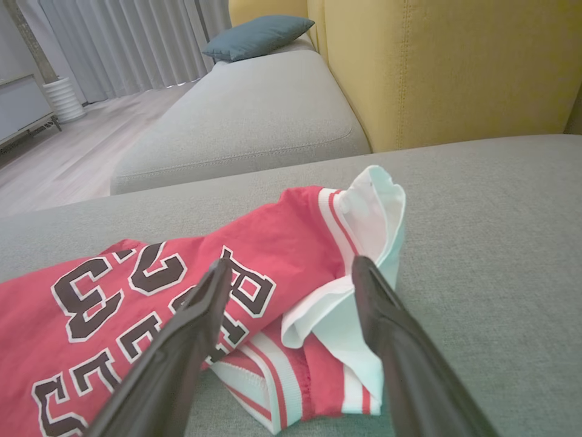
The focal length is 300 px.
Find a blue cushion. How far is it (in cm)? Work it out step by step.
Position in the image: (256, 34)
Endpoints: (208, 56), (308, 19)
Size in the image = √((308 − 208)² + (56 − 19)²) = 107 px
Real size ≈ 55.6 cm
Depth = focal length × real size ÷ size in the image = 300 × 55.6 ÷ 107 = 155.9 cm
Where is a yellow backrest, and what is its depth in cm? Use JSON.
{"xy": [462, 67], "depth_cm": 42.1}
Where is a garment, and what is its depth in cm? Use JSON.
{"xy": [287, 243], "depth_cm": 20.2}
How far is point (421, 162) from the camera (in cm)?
35.5
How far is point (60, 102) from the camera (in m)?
2.754
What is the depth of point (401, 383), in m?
0.068
